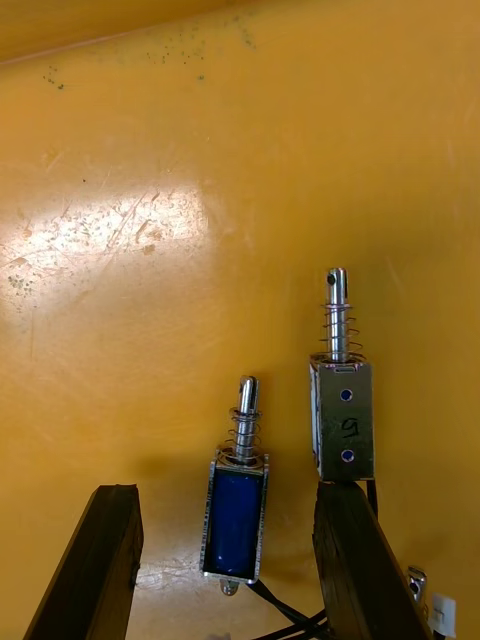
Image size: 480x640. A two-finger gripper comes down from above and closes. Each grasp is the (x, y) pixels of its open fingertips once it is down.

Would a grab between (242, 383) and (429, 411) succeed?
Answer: Yes

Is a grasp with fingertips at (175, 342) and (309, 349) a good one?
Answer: No

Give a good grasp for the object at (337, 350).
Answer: [[267, 369], [402, 366]]

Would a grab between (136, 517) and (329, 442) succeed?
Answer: No

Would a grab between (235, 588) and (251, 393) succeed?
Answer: No

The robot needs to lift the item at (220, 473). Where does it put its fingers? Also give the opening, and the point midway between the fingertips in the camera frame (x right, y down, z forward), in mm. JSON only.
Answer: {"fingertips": [[155, 461], [318, 534]], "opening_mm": 52, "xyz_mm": [2, 54, 113]}

